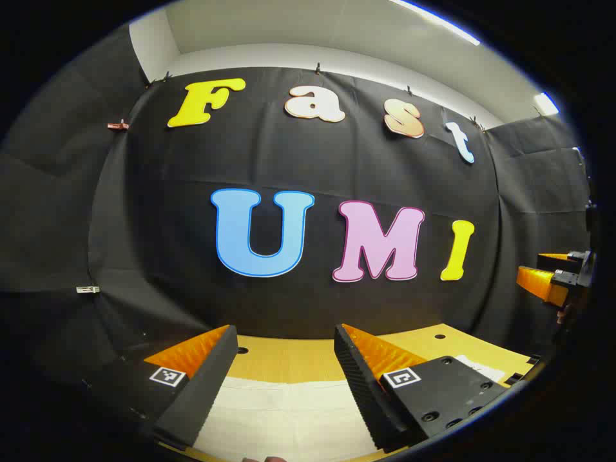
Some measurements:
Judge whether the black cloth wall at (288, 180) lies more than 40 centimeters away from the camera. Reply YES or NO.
YES
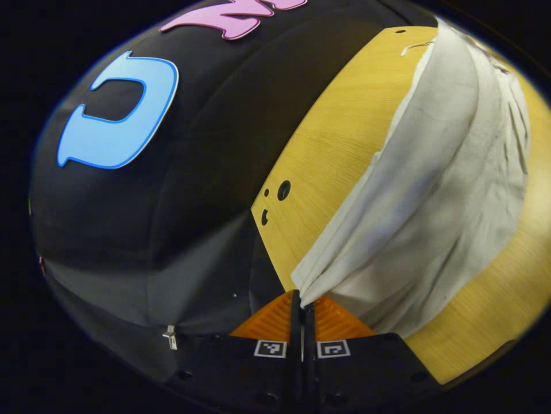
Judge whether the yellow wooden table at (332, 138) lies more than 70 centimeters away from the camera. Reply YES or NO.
NO
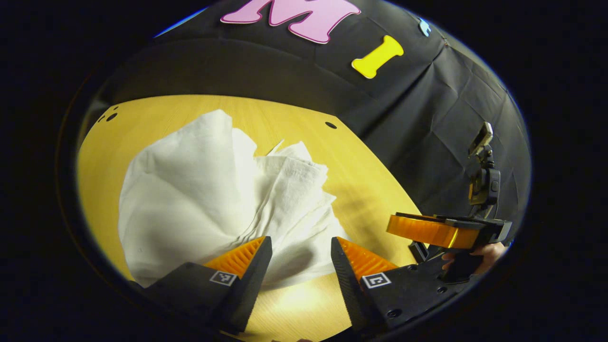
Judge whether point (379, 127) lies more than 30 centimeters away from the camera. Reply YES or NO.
YES
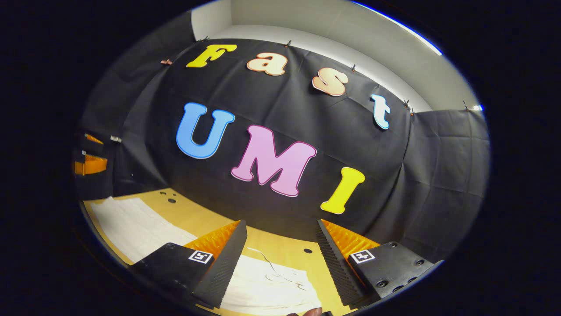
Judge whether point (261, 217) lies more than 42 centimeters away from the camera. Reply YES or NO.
YES
